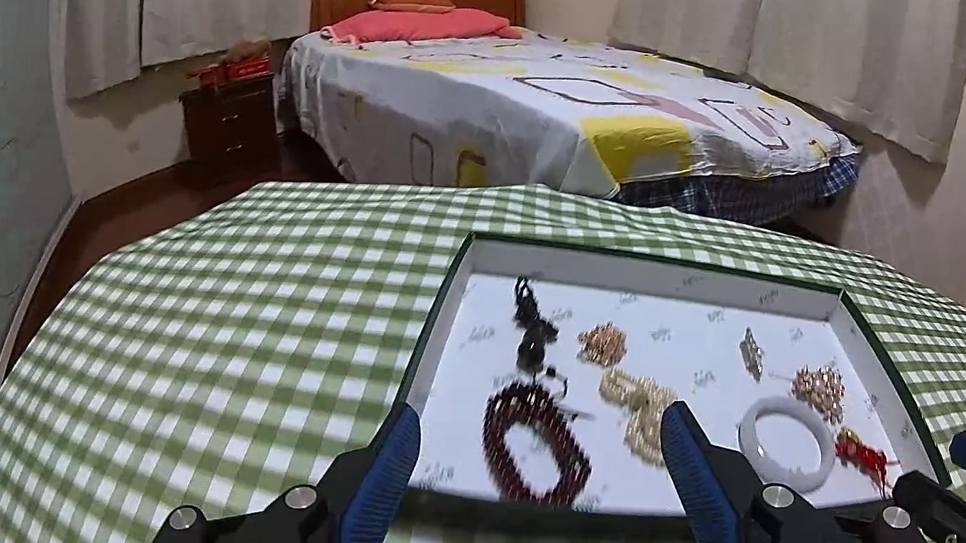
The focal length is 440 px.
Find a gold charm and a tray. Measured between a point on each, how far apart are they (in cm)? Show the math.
Gold charm: at (602, 346), depth ≈ 28.4 cm
Tray: at (685, 317), depth ≈ 32.4 cm
Difference across the image ≈ 7.2 cm
Depth difference = 32.4 - 28.4 = 4.0 cm
Distance = √(difference across the image² + depth difference²) = √(7.2² + 4.0²) = 8.2 cm
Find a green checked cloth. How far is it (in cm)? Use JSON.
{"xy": [240, 346], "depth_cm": 24.7}
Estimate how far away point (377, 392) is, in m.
0.238
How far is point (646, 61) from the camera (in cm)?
160.5
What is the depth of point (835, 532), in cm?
6.5
